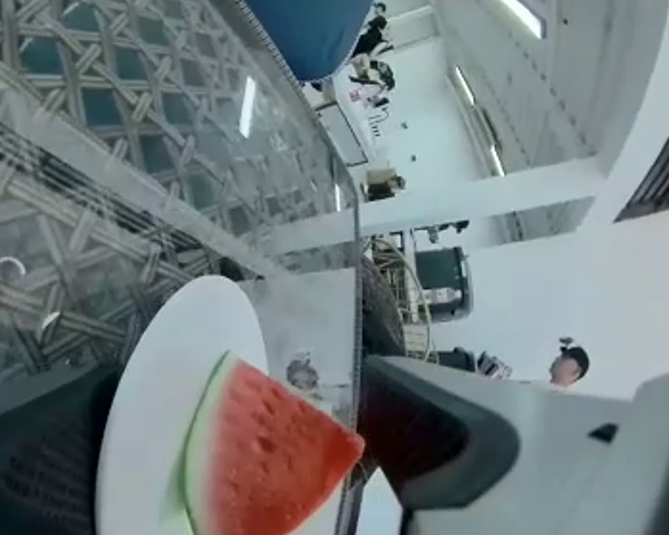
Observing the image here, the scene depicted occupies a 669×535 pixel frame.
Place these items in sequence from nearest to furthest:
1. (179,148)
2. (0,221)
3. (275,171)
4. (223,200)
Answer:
(0,221) → (179,148) → (223,200) → (275,171)

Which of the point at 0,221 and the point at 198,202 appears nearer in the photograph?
the point at 0,221

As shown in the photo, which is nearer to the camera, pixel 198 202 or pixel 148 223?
pixel 148 223

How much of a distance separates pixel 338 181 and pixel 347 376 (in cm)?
26.7

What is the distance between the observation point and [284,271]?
0.830 ft

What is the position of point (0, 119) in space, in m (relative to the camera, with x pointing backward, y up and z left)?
(-0.050, 0.052, 0.118)

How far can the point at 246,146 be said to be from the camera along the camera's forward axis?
21.3 cm

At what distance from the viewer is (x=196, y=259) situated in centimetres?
15.3

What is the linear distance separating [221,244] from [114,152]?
0.290 ft

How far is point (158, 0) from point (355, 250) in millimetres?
387

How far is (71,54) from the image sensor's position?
2.93 inches

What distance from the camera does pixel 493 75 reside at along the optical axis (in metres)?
4.255

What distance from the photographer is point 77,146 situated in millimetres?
84

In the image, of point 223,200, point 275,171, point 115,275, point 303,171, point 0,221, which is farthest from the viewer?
point 303,171

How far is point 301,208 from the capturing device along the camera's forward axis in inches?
11.80

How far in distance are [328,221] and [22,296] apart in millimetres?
328

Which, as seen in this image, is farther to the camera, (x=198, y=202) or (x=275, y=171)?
(x=275, y=171)

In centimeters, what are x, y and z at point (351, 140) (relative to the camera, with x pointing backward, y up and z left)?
(-180.0, 80.8, -14.0)

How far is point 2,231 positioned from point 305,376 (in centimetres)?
25.9

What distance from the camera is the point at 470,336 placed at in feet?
9.135

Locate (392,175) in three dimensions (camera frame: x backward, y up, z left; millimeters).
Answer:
(-5558, 1734, -1156)

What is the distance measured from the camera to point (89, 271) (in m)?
0.091

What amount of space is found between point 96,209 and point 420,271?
2.488 meters
